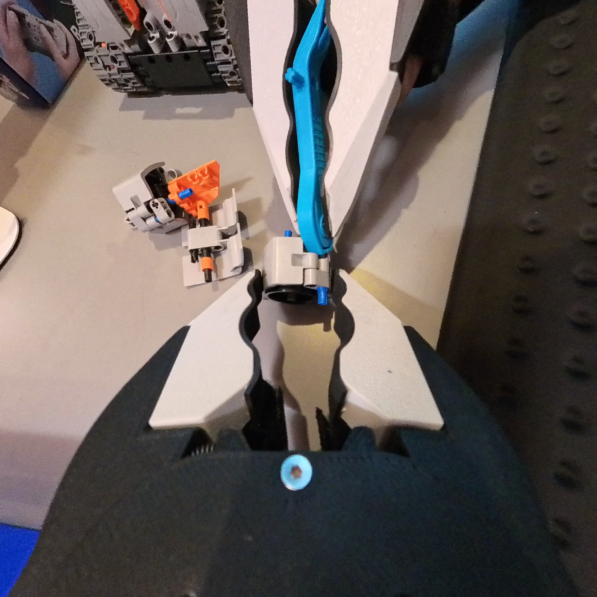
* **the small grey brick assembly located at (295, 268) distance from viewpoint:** 4.8 inches
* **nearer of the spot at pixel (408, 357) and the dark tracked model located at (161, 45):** the spot at pixel (408, 357)
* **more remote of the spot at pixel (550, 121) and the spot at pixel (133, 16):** the spot at pixel (133, 16)
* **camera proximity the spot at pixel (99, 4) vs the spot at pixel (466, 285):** the spot at pixel (466, 285)
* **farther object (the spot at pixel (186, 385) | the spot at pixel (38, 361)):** the spot at pixel (38, 361)
